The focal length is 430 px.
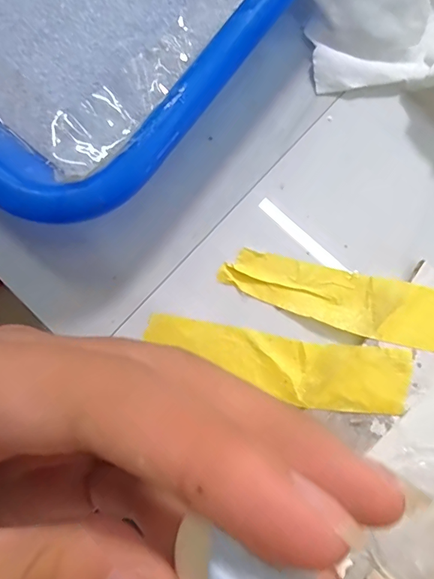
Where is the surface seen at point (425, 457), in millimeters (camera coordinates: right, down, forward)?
(62, 48, 131)

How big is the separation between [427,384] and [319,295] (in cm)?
4.2

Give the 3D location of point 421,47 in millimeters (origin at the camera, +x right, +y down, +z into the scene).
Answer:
(76, -89, 141)

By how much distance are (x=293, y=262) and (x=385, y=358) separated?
4.1 cm

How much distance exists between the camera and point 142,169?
0.391ft

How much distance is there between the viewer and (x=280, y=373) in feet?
0.46

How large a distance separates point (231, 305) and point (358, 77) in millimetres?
92

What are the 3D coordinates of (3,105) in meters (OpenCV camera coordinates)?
(-0.071, -0.062, 0.141)

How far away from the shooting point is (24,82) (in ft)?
0.46

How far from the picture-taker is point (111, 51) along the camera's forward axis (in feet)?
0.46

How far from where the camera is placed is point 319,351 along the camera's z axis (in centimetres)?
14.0

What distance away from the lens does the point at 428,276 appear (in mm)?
137

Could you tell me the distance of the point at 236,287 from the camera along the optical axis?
0.14 metres

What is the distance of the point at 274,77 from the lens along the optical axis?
0.465 ft

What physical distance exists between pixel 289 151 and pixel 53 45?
0.294ft

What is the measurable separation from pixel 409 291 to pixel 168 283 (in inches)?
3.11

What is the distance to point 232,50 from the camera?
0.12m

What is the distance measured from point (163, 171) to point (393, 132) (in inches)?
3.33
